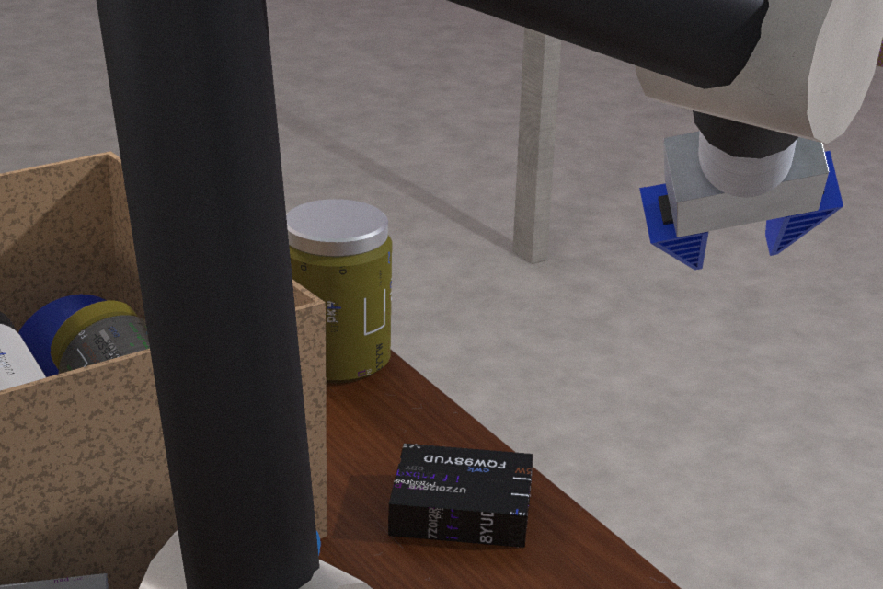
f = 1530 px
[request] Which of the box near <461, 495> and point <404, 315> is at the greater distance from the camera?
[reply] Point <404, 315>
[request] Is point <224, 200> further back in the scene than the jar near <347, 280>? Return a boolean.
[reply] False
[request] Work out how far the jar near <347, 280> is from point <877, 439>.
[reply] About 153.4 centimeters
